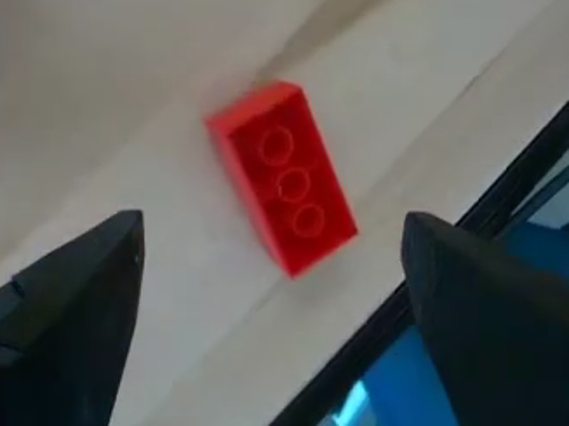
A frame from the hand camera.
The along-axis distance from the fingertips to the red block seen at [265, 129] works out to 89 millimeters.
